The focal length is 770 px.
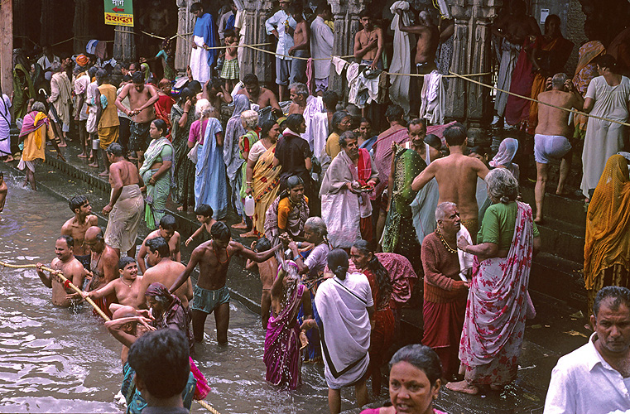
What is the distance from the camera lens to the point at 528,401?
5352 millimetres

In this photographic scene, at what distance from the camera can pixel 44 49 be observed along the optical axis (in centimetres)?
1975

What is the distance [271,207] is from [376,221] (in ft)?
5.71

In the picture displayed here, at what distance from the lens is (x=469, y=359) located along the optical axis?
5496 mm

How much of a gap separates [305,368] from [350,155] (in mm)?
2230

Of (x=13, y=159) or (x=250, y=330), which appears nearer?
(x=250, y=330)

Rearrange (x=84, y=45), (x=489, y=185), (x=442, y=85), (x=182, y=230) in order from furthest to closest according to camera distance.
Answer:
1. (x=84, y=45)
2. (x=182, y=230)
3. (x=442, y=85)
4. (x=489, y=185)

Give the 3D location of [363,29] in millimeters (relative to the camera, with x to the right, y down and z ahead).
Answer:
(656, -2386, 10391)

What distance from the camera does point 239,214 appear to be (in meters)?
10.5

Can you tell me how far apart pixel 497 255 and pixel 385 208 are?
2966mm

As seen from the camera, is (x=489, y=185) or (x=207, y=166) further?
(x=207, y=166)

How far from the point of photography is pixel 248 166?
920 centimetres

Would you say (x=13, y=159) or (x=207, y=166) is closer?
(x=207, y=166)

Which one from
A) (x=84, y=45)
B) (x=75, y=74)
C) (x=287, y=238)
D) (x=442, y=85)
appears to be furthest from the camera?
(x=84, y=45)

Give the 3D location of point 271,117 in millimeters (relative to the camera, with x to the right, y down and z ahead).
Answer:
(-565, -1169, 10156)

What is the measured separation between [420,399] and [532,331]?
153 inches

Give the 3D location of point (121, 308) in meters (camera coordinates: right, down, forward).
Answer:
(-1.34, 0.70, 5.35)

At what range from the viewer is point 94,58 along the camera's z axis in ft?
64.1

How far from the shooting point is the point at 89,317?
8.02 m

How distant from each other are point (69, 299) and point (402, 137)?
12.9 ft

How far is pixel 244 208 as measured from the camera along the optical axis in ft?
31.8

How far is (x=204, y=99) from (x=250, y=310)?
3.52m

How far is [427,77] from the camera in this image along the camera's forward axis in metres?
9.19
